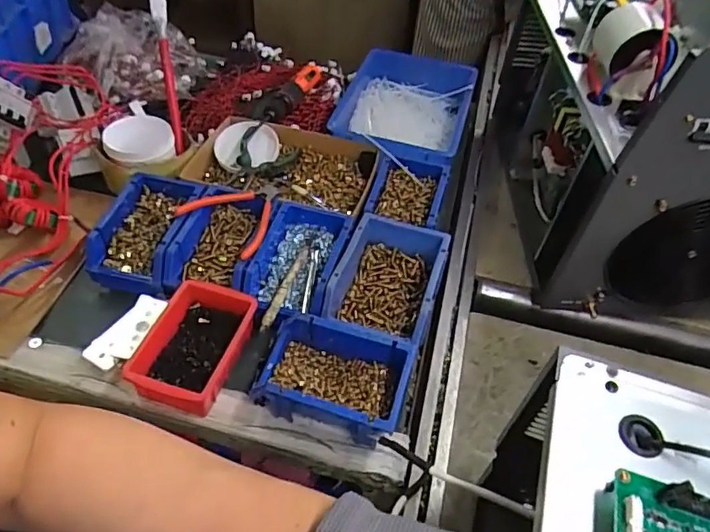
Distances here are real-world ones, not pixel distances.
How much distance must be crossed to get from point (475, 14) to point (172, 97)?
783 mm

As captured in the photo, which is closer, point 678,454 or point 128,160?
point 678,454

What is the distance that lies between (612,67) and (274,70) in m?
0.628

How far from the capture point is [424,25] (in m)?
1.359

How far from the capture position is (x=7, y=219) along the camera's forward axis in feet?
2.399

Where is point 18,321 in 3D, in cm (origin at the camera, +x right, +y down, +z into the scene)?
(-40.9, 6.7, 64.5)

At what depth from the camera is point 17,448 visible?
11.18 inches

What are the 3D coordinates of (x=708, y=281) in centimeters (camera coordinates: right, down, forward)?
(45.2, 1.9, 67.9)

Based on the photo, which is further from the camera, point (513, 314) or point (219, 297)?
point (513, 314)

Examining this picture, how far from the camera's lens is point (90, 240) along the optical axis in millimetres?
659

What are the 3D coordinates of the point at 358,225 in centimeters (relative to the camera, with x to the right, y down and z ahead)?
(0.5, -5.2, 68.6)

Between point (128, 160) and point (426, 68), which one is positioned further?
point (426, 68)

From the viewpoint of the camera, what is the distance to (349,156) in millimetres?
841

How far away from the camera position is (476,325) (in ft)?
2.376

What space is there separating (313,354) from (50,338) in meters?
0.317

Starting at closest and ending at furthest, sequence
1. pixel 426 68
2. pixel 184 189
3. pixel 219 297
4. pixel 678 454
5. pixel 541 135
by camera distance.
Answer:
1. pixel 678 454
2. pixel 219 297
3. pixel 184 189
4. pixel 541 135
5. pixel 426 68

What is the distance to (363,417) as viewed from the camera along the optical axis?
0.528 meters

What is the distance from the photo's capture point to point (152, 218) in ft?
2.360

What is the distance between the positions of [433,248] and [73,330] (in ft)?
1.515

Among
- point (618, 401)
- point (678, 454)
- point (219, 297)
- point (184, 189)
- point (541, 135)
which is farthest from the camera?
point (541, 135)

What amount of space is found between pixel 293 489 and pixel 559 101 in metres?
0.660

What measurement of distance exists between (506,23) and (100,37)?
883mm

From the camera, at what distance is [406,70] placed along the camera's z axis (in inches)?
38.77
